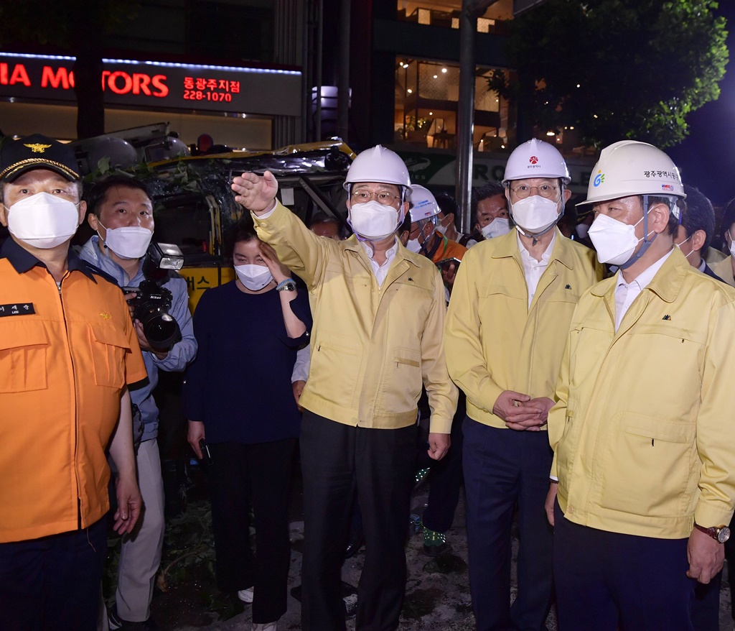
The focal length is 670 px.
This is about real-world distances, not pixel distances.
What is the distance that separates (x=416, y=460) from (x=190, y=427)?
6.21 feet

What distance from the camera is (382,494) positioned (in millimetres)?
3355

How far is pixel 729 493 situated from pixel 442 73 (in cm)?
2199

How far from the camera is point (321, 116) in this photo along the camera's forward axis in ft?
67.9

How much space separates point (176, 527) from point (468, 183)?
23.6 ft

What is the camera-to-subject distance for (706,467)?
233 cm

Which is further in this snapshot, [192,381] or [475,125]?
[475,125]

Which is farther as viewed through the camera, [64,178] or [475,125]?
[475,125]

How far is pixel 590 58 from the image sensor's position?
17469 millimetres

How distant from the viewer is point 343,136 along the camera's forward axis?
65.0 feet

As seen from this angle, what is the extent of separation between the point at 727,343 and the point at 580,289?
43.9 inches

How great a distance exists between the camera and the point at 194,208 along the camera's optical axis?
6.26 m

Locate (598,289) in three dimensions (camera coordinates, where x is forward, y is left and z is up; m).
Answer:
(2.78, -0.96, 0.11)

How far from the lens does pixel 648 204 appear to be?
2.62m

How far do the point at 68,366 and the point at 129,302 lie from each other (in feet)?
2.91

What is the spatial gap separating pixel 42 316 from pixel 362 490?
5.60ft

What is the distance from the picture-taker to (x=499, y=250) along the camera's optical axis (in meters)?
3.48

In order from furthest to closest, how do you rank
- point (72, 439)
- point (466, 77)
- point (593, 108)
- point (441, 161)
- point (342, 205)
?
1. point (441, 161)
2. point (593, 108)
3. point (466, 77)
4. point (342, 205)
5. point (72, 439)

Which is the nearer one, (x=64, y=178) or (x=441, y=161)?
(x=64, y=178)

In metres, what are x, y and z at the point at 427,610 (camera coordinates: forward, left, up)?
(3.97, -0.36, -1.75)

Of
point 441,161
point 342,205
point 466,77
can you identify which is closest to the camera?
point 342,205

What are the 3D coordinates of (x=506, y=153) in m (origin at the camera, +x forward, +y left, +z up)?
(23.17, -4.80, 5.59)

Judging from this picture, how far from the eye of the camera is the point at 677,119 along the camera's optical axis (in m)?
18.2
